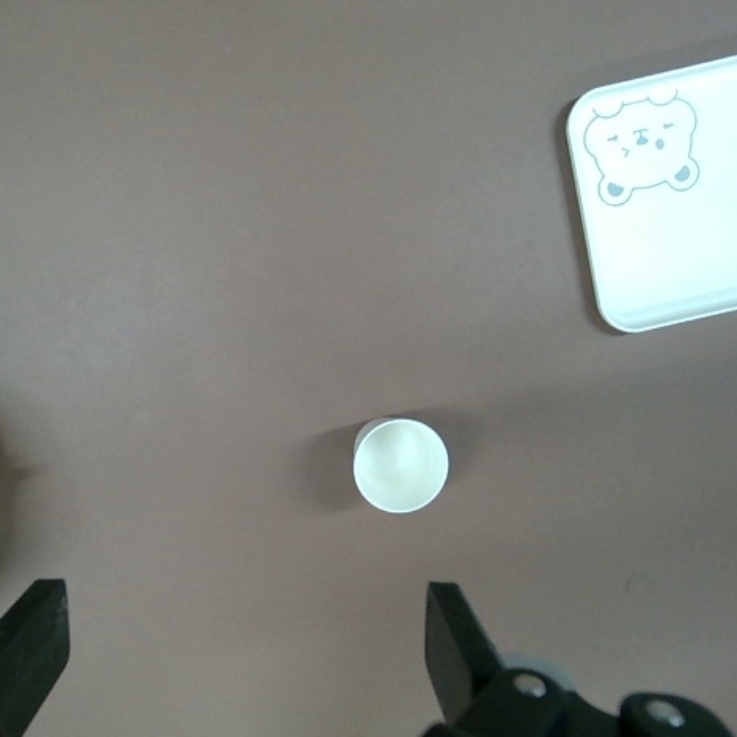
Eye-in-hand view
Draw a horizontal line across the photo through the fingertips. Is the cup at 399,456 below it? no
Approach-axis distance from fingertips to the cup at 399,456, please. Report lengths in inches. approximately 14 inches
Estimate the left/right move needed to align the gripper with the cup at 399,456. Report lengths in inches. right: 4 inches
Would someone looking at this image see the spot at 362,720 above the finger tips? no
